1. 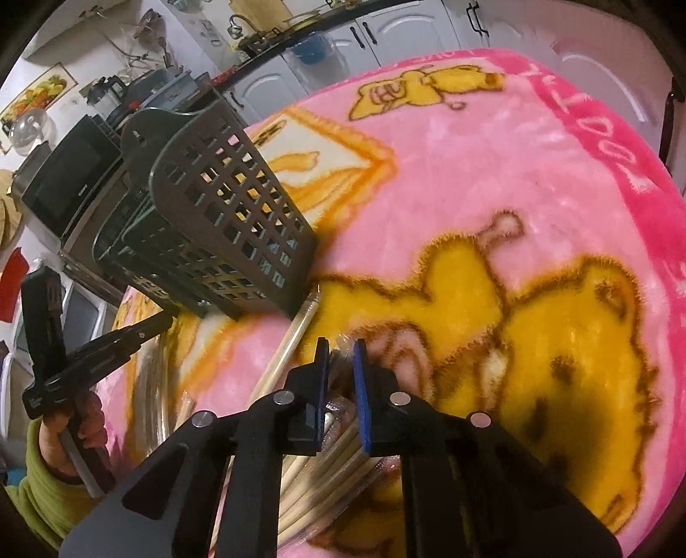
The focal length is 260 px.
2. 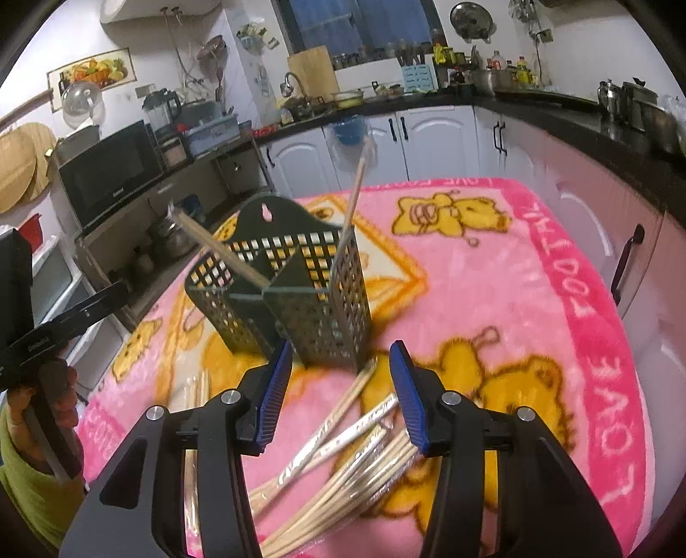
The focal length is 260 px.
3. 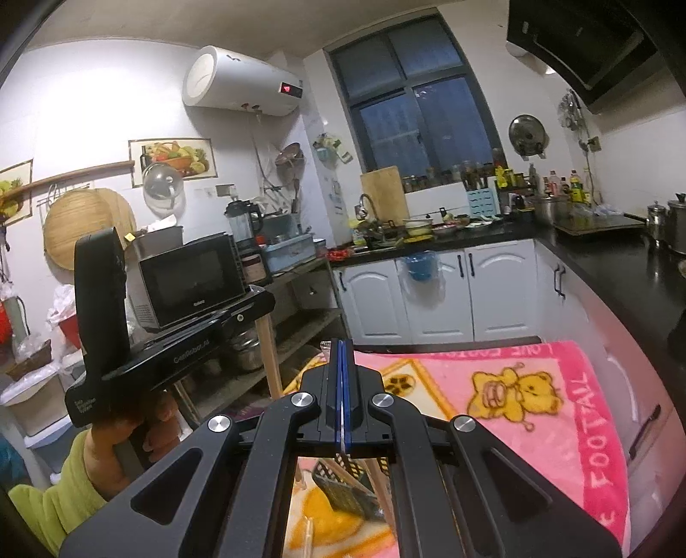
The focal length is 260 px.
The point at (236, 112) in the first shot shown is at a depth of 122 cm.
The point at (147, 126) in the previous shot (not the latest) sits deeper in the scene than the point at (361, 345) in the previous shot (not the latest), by 44 cm.
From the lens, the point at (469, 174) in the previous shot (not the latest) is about 121 cm away.
